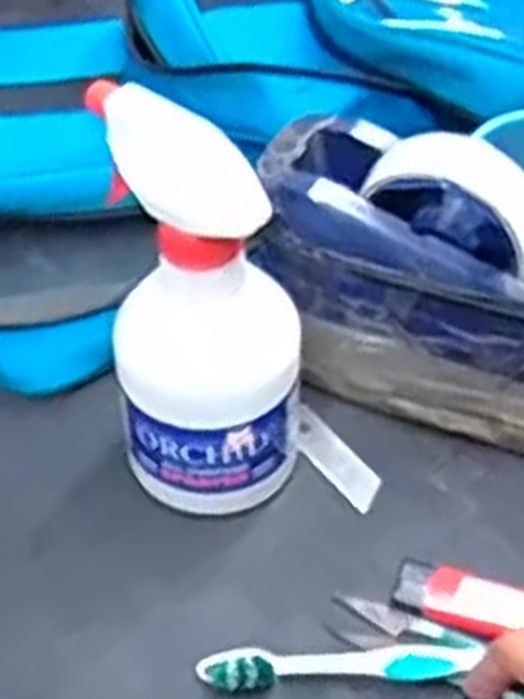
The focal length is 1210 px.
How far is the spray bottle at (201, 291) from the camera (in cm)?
50.2
